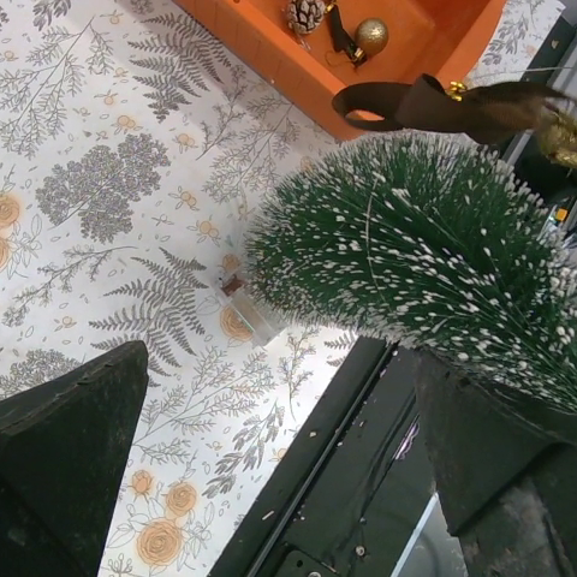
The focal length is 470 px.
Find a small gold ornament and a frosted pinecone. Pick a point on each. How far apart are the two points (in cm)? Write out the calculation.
Small gold ornament: at (370, 39), depth ≈ 51.4 cm
Frosted pinecone: at (303, 21), depth ≈ 49.5 cm
Offset across the image ≈ 7.6 cm
Depth offset = 51.4 - 49.5 = 1.9 cm
Distance = √(offset across the image² + depth offset²) = √(7.6² + 1.9²) = 7.8 cm
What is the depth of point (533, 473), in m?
0.08
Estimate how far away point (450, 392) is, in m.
0.12
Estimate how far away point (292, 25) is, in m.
0.50
